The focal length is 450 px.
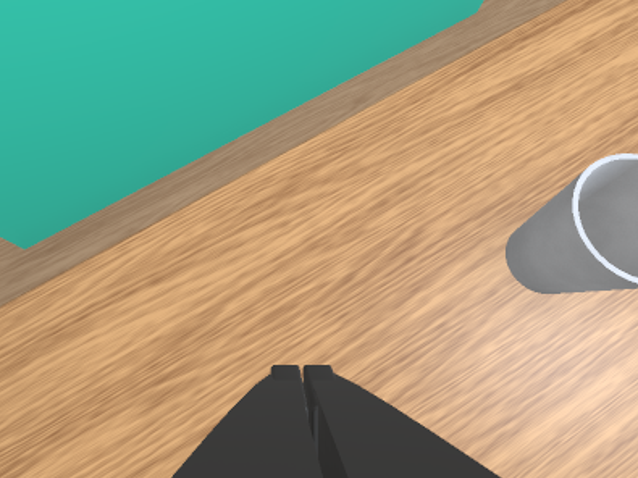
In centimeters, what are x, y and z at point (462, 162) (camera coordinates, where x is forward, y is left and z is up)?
(34.8, -10.5, 5.7)

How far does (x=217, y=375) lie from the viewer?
0.920ft

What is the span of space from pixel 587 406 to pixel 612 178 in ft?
0.476

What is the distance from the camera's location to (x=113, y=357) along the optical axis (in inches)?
10.80

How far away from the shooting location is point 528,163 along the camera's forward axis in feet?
1.163

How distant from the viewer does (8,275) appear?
0.867 m

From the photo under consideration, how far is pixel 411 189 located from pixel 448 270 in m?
0.064

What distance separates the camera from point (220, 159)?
100.4 cm

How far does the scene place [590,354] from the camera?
0.318m

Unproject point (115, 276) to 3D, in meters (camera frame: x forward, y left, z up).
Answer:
(0.289, 0.138, -0.026)

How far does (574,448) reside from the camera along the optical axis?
29.9 centimetres

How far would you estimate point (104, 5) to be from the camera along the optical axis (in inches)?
20.79
